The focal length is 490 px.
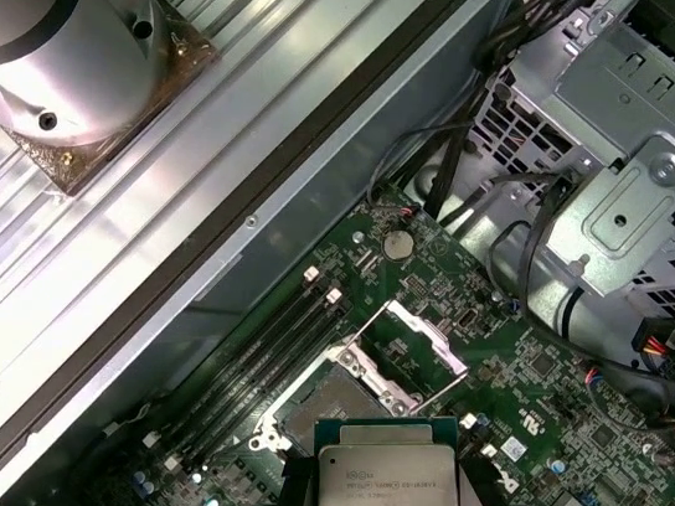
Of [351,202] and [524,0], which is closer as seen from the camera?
[524,0]

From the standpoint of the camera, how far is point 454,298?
1.067 ft

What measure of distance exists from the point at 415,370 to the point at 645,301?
0.17 m

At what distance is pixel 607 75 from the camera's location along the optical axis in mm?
256

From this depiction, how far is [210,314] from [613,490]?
274mm

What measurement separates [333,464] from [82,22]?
0.971 ft

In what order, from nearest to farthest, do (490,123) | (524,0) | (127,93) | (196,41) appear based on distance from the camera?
(524,0), (490,123), (127,93), (196,41)

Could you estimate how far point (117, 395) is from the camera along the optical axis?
253 mm

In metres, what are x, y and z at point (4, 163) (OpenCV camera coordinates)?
(-0.261, -0.070, 0.389)

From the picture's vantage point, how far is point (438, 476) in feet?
0.46

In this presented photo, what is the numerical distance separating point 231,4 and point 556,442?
0.40 metres

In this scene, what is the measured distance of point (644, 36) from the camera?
0.847 feet

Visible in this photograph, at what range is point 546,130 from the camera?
0.884ft

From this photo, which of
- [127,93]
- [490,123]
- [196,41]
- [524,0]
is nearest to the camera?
[524,0]

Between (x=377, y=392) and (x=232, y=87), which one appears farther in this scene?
(x=232, y=87)

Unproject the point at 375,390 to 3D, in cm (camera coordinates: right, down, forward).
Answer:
(2.5, 8.9, 31.5)

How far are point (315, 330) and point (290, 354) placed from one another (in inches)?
0.90

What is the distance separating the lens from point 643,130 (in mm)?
251

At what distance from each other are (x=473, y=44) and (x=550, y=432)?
0.24m

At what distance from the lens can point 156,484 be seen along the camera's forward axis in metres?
0.32

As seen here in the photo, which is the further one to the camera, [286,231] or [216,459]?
[216,459]

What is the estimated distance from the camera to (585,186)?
25.3cm

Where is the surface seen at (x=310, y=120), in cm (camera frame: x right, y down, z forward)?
(-1.0, -5.1, 19.2)
